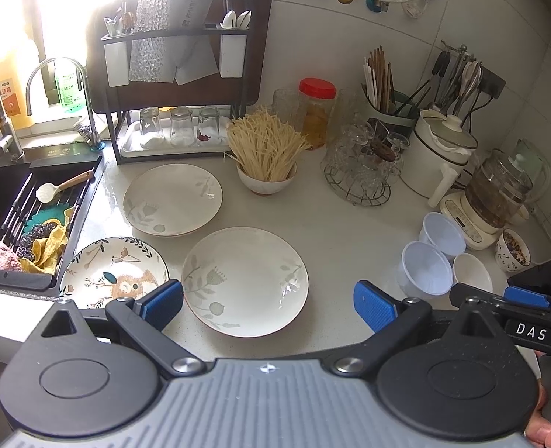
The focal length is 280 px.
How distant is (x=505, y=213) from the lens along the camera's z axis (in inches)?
19.99

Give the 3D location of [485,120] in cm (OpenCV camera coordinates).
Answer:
(84.4, -40.6, 80.1)

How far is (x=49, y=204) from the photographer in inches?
21.02

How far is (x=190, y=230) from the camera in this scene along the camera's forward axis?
464mm

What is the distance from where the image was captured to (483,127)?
827mm

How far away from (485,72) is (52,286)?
1302mm

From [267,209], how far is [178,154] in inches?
9.68

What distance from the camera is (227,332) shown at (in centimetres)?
33.7

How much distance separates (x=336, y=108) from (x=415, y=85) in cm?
30.2

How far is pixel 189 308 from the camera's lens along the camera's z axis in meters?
0.377

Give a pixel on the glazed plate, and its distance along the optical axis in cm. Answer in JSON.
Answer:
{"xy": [245, 281], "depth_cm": 41.8}

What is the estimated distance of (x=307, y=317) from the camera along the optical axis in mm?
402

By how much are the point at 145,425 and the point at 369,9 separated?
78.2 cm

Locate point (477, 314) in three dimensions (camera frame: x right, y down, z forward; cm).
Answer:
(7.5, 3.4, 7.7)

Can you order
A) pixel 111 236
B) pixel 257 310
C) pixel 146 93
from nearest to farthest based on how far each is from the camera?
pixel 257 310
pixel 111 236
pixel 146 93

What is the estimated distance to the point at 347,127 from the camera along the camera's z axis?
53.1 centimetres

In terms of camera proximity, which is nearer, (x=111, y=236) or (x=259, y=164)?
(x=111, y=236)

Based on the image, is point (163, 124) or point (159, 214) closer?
point (159, 214)
